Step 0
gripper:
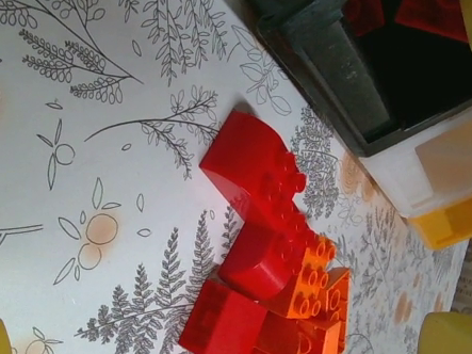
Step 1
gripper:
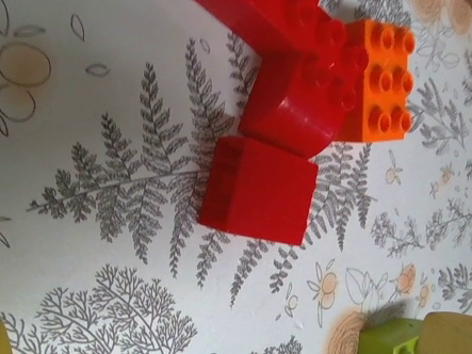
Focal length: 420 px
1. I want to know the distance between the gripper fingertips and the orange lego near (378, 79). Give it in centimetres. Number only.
12
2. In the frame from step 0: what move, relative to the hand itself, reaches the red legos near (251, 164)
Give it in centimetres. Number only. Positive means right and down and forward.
[2, 0, 9]
